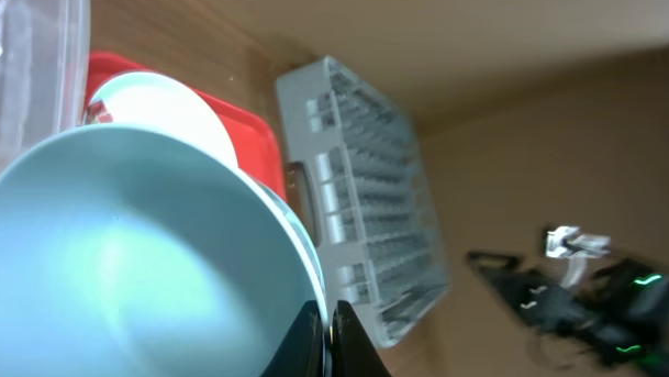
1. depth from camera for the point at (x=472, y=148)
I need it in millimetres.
Roughly 1028 millimetres from the viewpoint.
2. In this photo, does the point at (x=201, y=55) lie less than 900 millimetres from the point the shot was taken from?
yes
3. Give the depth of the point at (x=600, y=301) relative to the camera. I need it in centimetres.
Approximately 43.5 centimetres.
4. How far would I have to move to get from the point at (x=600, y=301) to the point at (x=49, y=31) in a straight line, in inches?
Around 24.1 inches.
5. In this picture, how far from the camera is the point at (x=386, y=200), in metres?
0.717 metres from the camera.
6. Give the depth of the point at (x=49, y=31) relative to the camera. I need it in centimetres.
Around 24.8 centimetres.
